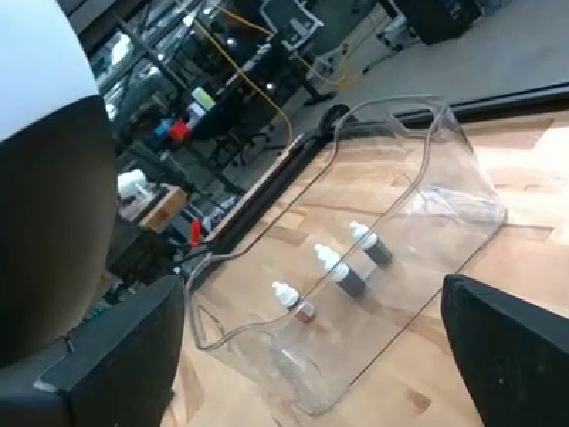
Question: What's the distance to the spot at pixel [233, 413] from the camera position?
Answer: 43.2 centimeters.

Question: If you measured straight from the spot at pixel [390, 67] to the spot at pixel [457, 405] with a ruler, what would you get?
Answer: 395.0 centimeters.

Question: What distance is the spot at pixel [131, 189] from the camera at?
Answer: 204.6 centimeters.

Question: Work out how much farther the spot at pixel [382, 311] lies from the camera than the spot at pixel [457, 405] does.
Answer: 11.3 centimeters.

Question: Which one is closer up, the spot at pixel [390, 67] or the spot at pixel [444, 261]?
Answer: The spot at pixel [444, 261].

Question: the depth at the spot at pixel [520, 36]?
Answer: 257.9 centimeters.

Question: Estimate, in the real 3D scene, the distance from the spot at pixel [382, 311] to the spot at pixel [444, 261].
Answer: 6.5 centimeters.

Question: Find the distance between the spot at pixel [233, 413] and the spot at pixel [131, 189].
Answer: 175.8 centimeters.

